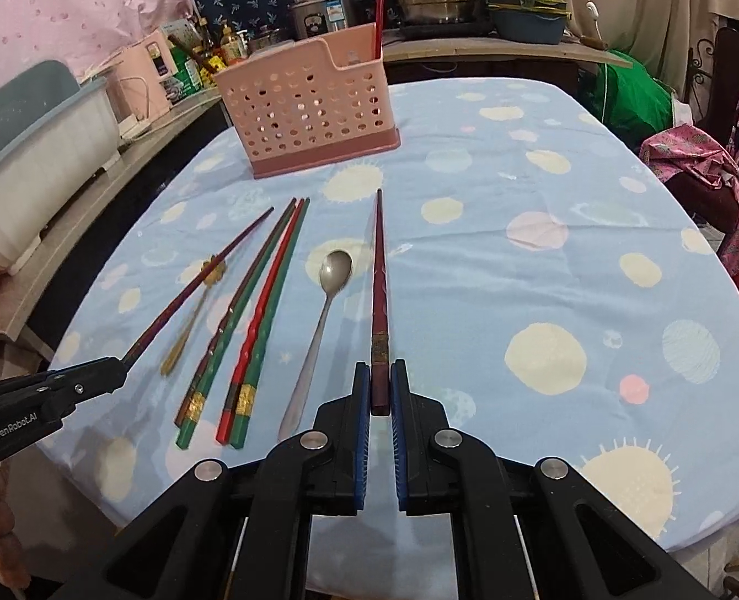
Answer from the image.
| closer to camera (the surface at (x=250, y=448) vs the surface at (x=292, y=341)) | the surface at (x=250, y=448) |
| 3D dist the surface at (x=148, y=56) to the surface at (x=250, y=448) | 99cm |
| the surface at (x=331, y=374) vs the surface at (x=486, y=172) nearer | the surface at (x=331, y=374) |
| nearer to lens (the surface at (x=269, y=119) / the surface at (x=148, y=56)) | the surface at (x=269, y=119) |
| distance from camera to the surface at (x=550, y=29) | 59cm |
